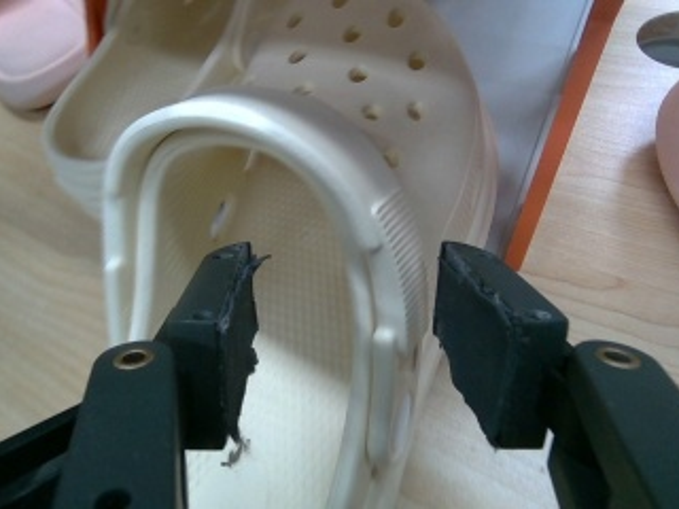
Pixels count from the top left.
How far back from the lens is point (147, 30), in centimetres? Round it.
24 cm

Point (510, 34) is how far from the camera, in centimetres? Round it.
27 cm

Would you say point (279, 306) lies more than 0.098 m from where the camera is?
yes

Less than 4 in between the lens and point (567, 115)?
no

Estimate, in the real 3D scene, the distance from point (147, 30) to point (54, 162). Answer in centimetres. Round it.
9 cm

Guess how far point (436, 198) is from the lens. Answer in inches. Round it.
6 in

